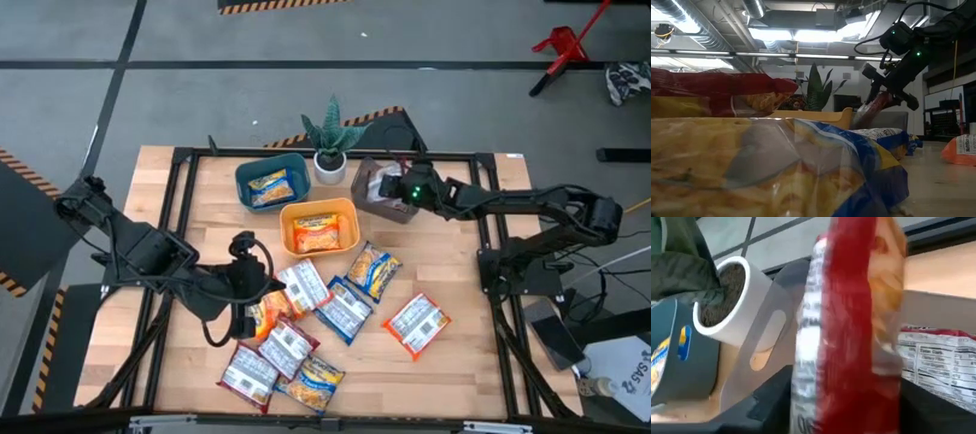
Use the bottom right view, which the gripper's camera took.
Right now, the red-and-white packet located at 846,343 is 5 cm from the gripper tips.
